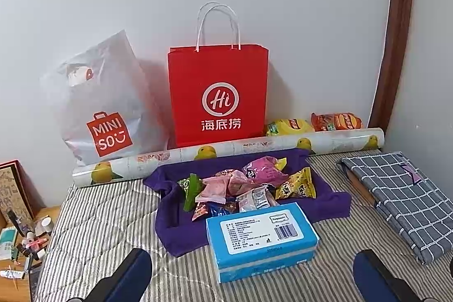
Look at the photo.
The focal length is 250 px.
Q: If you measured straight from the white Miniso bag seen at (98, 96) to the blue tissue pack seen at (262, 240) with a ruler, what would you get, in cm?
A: About 42.3 cm.
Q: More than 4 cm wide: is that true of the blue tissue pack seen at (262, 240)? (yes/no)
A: Yes.
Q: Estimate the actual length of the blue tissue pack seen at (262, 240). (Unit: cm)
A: About 15.4 cm.
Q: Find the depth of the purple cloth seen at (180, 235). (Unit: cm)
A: About 38.5 cm.
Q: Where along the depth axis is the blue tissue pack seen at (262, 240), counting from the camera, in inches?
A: About 13.9 in.
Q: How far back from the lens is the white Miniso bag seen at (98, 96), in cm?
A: About 42.5 cm.
